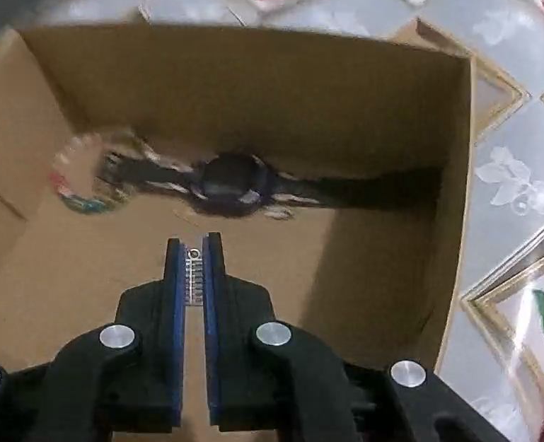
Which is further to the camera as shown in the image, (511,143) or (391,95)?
(511,143)

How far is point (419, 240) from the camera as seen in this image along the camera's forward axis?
25.5 centimetres

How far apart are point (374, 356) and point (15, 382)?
0.654 feet

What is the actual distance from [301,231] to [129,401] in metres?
0.209

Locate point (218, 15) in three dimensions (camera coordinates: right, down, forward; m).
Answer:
(-0.048, -0.200, 0.389)

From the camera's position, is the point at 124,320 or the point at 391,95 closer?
the point at 124,320

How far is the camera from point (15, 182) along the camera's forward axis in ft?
0.963

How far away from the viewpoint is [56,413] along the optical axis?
5.9 centimetres

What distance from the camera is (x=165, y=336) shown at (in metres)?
0.085

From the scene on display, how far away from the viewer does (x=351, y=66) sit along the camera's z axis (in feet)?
0.659

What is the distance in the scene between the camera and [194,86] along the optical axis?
254mm

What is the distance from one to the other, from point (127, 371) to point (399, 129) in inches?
7.72

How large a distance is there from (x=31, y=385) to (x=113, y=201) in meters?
0.251

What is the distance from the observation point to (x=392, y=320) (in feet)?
0.781

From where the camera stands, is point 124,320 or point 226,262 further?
point 226,262

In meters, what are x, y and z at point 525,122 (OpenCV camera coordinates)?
(0.180, -0.058, 0.260)

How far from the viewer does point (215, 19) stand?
38.8 cm
